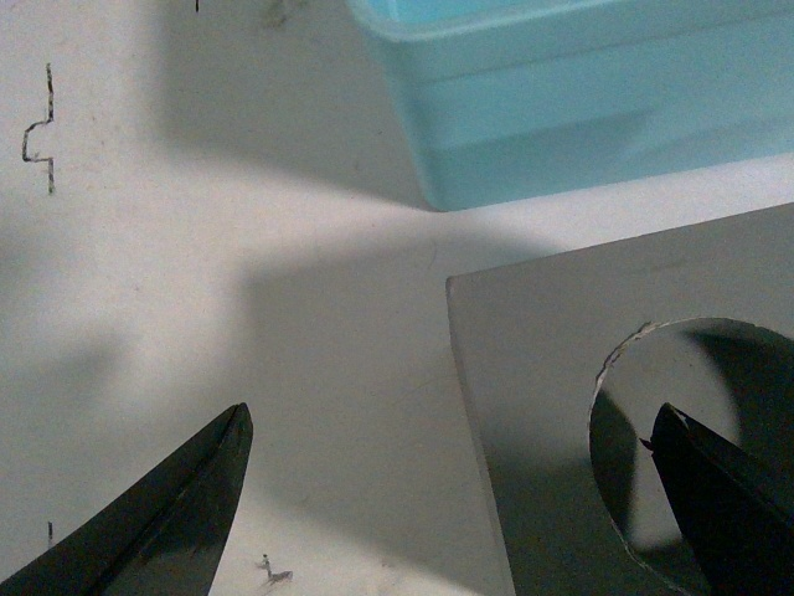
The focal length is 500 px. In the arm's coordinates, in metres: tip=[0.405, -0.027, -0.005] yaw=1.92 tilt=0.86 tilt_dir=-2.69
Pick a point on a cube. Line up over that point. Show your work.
Cube: pixel (534, 360)
Going straight down, the gripper lands at: (443, 437)
Offset right in the picture ≈ 0.020 m
Offset up in the picture ≈ 0.010 m
Picture right, in the arm's axes = (cos(yaw), sin(yaw)) = (cos(1.92), sin(1.92)) = (-0.342, 0.940)
Picture up, in the arm's axes = (-sin(yaw), cos(yaw)) = (-0.940, -0.342)
Move = offset right * picture right + offset up * picture up = 0.020 * (-0.342, 0.940) + 0.010 * (-0.940, -0.342) = (-0.016, 0.015) m
Target = tip + move = (0.405, -0.027) + (-0.016, 0.015) = (0.389, -0.012) m
Distance to move = sqrt((-0.016)^2 + 0.015^2) = 0.022 m
Lined up already (within 0.02 m)? 0.022 >= 0.02, so no
